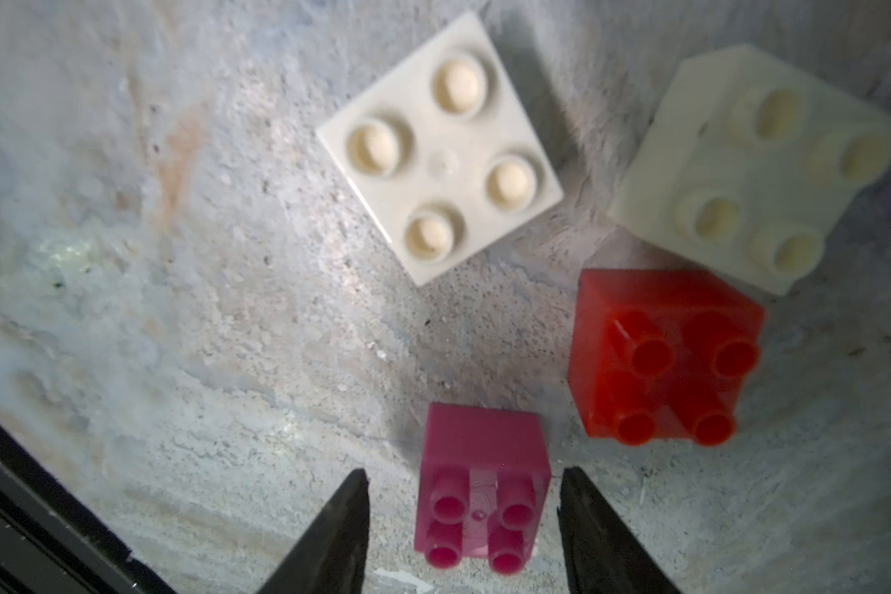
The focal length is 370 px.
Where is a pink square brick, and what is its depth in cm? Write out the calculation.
Pixel: (487, 465)
Opposite edges: (420, 483), (545, 497)
Size in pixels = sqrt((545 - 420)**2 + (497 - 483)**2) = 126 px
Real size ~ 3.0 cm
Depth = focal length * real size / size in pixels = 370 * 3.0 / 126 = 8.8 cm
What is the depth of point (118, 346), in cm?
9.8
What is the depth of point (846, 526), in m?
0.120
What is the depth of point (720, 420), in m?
0.077
